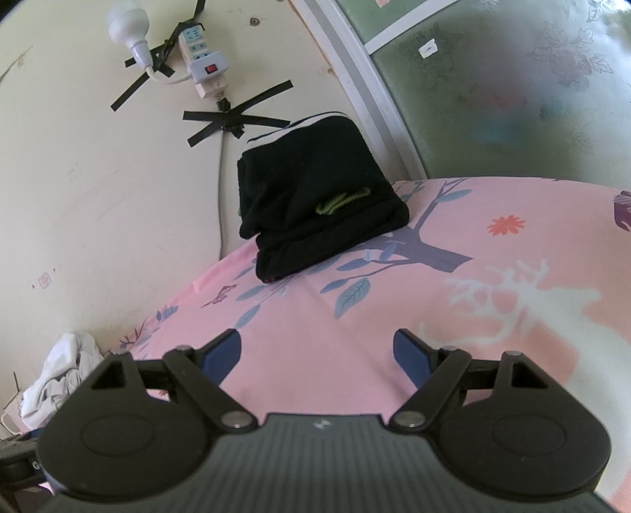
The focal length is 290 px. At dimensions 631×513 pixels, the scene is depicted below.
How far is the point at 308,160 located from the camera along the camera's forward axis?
349 mm

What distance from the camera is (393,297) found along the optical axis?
0.21 m

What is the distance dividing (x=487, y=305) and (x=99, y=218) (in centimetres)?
59.9

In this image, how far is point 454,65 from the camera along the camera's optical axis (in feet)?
1.08

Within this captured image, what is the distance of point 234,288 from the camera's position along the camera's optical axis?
0.42 metres

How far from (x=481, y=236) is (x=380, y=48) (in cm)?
42.3

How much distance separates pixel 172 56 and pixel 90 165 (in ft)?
0.87

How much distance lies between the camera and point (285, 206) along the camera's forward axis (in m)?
0.34

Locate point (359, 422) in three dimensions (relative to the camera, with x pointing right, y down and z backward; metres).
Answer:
(0.007, 0.034, -0.054)

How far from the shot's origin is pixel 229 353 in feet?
0.37

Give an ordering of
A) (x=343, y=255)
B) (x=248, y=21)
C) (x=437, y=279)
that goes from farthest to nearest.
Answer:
(x=248, y=21) → (x=343, y=255) → (x=437, y=279)

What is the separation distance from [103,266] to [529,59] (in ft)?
2.51

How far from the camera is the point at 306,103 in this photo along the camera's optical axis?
0.54m

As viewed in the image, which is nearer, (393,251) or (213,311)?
(393,251)

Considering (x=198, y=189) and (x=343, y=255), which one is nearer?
(x=343, y=255)

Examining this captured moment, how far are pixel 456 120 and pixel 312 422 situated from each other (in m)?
0.49

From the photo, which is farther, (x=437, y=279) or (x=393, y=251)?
(x=393, y=251)

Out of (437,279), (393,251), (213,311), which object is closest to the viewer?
(437,279)

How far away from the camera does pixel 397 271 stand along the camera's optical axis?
0.767ft

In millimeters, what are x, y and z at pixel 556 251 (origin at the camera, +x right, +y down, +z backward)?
(156, -6, -151)

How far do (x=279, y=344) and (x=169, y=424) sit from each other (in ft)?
0.60

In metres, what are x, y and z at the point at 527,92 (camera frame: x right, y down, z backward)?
(0.267, -0.220, -0.265)

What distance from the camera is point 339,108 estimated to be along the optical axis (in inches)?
22.55
